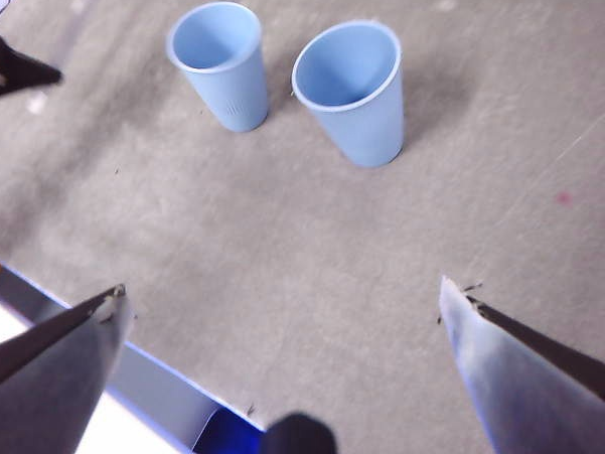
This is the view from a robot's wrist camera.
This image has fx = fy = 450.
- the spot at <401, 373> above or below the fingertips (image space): below
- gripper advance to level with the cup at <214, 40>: 35.7 centimeters
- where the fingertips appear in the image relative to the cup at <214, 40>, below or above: below
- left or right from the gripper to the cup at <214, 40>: left
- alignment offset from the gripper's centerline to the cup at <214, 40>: 7.3 centimeters to the left and 6.7 centimeters up
